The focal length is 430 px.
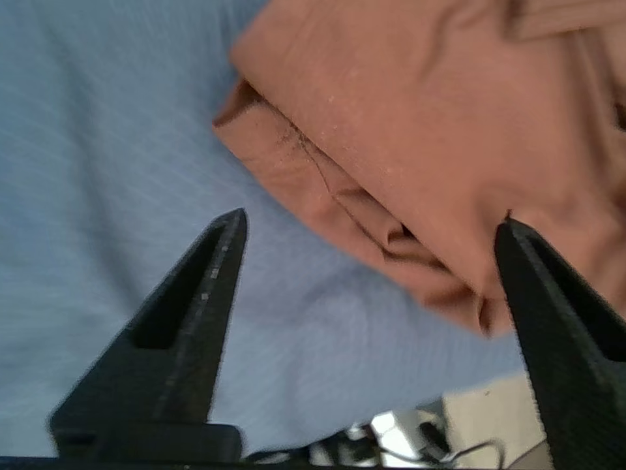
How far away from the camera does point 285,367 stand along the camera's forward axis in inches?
9.81

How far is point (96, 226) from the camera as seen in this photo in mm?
178

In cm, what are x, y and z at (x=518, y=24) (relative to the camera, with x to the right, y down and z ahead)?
(10.4, -10.7, 20.9)

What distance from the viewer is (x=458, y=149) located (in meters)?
0.21

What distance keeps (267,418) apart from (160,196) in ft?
0.48

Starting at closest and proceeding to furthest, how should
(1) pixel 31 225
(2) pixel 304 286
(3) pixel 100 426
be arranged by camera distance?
(3) pixel 100 426 → (1) pixel 31 225 → (2) pixel 304 286

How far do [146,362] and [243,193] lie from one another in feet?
0.45

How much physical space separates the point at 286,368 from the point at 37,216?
0.487 feet

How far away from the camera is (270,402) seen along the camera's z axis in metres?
0.25

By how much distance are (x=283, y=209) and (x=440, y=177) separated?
0.08 metres

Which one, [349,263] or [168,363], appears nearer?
[168,363]

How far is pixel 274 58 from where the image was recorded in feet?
0.57

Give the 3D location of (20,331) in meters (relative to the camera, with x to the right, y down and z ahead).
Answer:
(-0.116, 0.039, 0.174)

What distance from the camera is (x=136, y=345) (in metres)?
0.07

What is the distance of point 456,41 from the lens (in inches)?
7.87

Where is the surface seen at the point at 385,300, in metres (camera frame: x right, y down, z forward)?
(0.045, 0.040, 0.259)

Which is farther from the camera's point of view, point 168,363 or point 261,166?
point 261,166

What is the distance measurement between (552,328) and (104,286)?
0.17m

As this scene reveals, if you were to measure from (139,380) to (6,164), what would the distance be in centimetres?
13.7

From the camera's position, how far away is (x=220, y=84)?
0.604 feet

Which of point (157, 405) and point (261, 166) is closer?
point (157, 405)

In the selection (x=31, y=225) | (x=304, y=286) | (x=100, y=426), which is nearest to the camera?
(x=100, y=426)

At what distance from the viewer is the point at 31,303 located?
0.17 metres
